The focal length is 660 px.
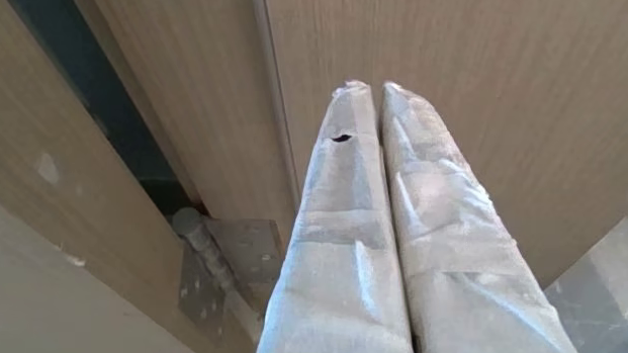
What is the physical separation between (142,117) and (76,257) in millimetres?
71

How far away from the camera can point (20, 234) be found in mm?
243

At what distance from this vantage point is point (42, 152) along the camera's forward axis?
0.792 ft

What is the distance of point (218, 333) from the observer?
0.554 m

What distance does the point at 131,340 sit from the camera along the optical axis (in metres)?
0.440

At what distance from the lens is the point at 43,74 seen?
0.782 ft

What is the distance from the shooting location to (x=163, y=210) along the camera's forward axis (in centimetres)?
39.2

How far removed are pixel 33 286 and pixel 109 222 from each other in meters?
0.048

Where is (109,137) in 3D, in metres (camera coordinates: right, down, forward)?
(-0.095, -0.019, 0.308)

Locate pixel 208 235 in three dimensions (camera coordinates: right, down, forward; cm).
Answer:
(-7.2, 3.9, 45.4)

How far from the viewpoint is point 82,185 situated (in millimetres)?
278

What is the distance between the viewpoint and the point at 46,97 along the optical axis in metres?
0.241

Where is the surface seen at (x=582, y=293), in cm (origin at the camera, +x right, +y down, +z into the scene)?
(29.1, 12.6, 72.0)

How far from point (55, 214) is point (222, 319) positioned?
0.332 meters

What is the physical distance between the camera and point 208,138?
0.331 meters

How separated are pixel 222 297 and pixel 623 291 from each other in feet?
1.444
